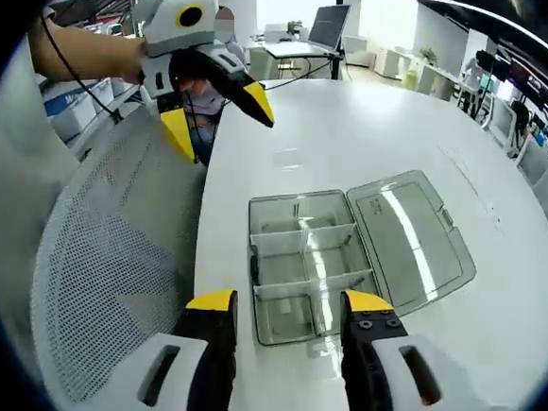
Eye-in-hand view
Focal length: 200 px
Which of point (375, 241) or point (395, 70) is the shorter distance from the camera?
point (375, 241)
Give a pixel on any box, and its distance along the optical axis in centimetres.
(306, 266), 22.7 cm
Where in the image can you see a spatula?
I can't tell, because I don't see any spatula.
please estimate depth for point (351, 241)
21.4 cm
